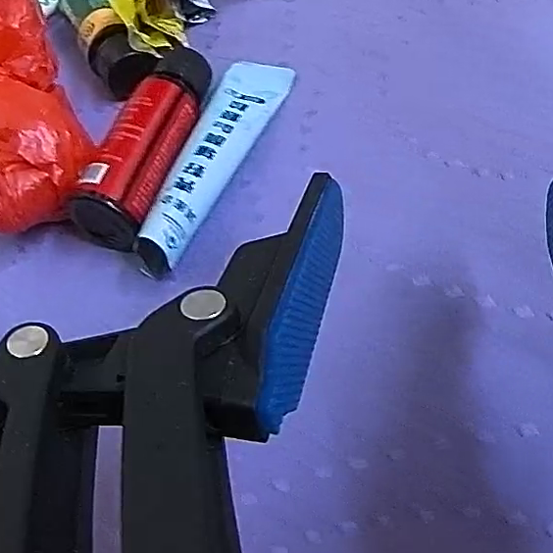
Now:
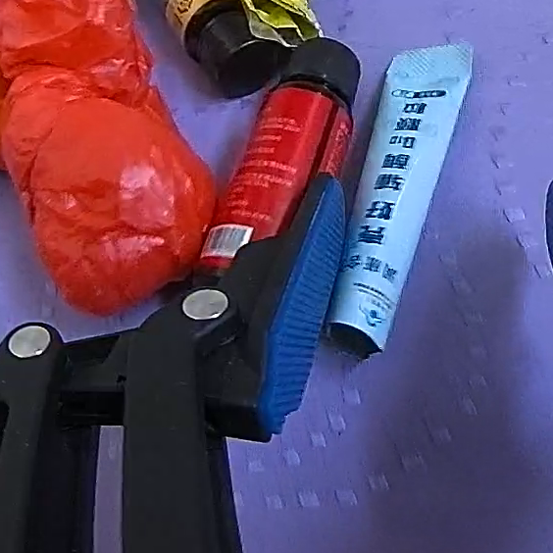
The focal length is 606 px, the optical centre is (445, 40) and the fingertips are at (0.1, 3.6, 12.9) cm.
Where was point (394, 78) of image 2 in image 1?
[229, 80]
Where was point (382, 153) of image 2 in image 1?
[206, 132]
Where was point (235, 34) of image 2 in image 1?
[120, 50]
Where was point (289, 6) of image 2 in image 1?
[165, 30]
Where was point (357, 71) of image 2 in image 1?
[209, 74]
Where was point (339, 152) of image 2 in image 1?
[182, 124]
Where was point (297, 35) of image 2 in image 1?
[168, 50]
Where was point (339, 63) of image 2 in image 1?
[195, 67]
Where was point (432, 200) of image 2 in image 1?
[242, 165]
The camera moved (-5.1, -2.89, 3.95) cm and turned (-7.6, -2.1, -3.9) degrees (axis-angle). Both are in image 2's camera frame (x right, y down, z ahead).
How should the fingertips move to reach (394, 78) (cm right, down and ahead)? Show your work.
Match in image 1: (229, 80)
Lens distortion: too large to triangulate
Estimated depth: about 15.8 cm
Right of the camera = (x - centre x) * depth / focal length = (394 - 445) * 15.8 / 606 = -1.3 cm
Down from the camera = (y - centre y) * depth / focal length = (78 - 40) * 15.8 / 606 = 1.0 cm
Offset = (right, down, depth) - fingertips = (-1.3, 1.0, 15.8) - (0.1, 3.6, 12.9) = (-1.4, -2.6, 2.9) cm
Between the fingers? no
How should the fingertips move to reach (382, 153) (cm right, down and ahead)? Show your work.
Match in image 1: (206, 132)
Lens distortion: too large to triangulate
Estimated depth: about 13.6 cm
Right of the camera = (x - centre x) * depth / focal length = (382 - 445) * 13.6 / 606 = -1.4 cm
Down from the camera = (y - centre y) * depth / focal length = (153 - 40) * 13.6 / 606 = 2.5 cm
Offset = (right, down, depth) - fingertips = (-1.4, 2.5, 13.6) - (0.1, 3.6, 12.9) = (-1.5, -1.1, 0.7) cm
Between the fingers? maybe
